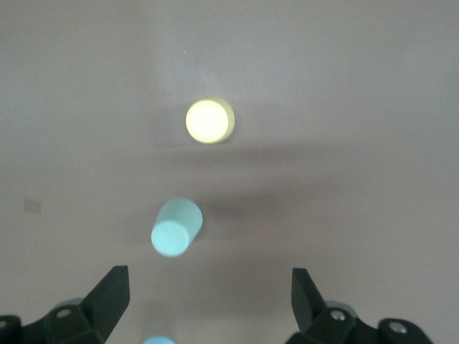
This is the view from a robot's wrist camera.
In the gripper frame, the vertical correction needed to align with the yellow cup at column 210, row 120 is 10.5 centimetres up.
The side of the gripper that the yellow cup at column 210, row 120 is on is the left.
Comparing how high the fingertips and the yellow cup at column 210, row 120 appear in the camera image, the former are lower.
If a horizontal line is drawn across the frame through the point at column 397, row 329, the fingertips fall above it.
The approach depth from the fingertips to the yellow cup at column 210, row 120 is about 21.6 centimetres.
